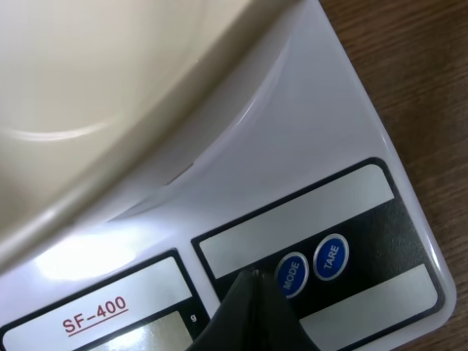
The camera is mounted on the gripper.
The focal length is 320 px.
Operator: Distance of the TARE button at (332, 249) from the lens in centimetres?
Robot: 10.3 centimetres
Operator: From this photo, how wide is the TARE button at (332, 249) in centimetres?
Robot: 1.1 centimetres
